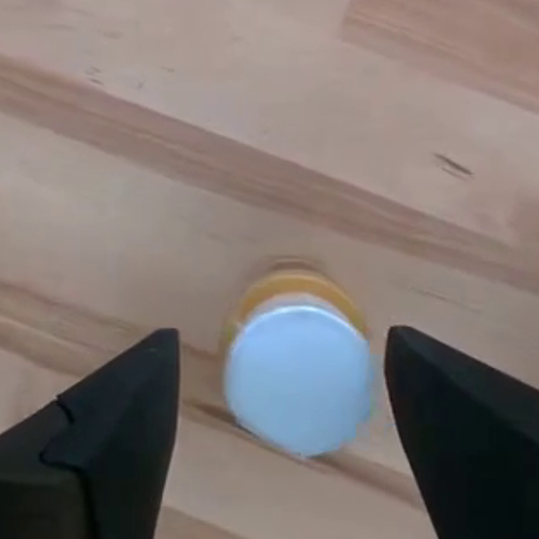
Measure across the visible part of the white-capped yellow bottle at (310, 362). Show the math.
True size ≈ 2.6 cm
Endpoints: (223, 362), (372, 362)
Apparent size = 372 - 223 = 149 px
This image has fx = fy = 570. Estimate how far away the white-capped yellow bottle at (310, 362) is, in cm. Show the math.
Distance = focal length · true size / apparent size = 570 · 2.6 / 149 = 9.9 cm
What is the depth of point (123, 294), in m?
0.200
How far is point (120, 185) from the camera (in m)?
0.197
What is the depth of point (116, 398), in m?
0.075
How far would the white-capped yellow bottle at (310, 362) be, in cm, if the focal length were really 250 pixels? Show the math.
Distance = focal length · true size / apparent size = 250 · 2.6 / 149 = 4.4 cm
